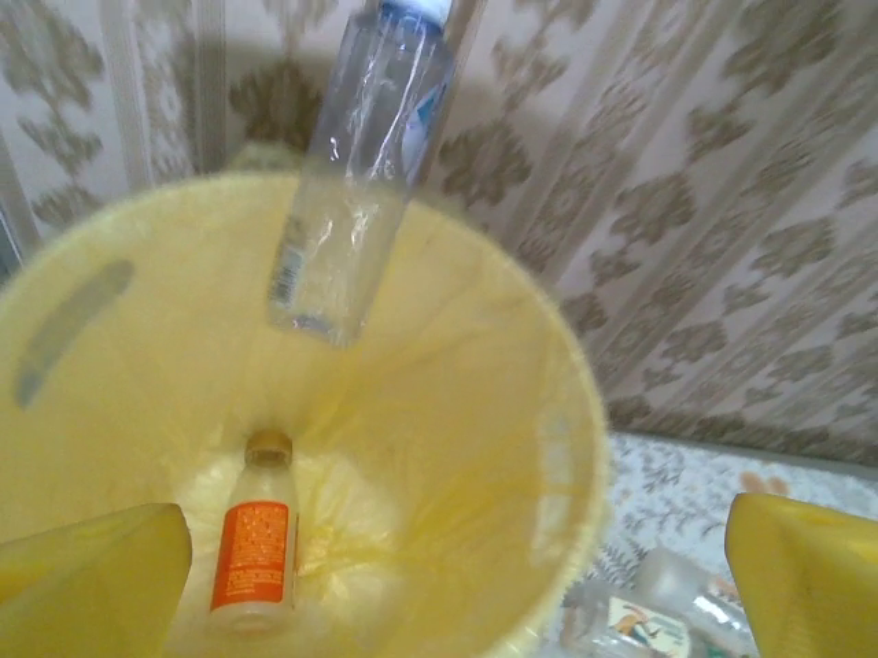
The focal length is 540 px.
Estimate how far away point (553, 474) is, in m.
0.271
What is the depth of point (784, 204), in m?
0.415
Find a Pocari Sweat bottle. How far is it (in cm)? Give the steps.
Position in the image: (394, 67)
Opposite edges: (310, 145), (414, 179)
Size in the image = sqrt((414 - 310)**2 + (179 - 145)**2) = 109 px
Physical size ~ 5.2 cm
Depth = focal length * physical size / size in the image = 540 * 5.2 / 109 = 25.8 cm
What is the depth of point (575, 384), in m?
0.276
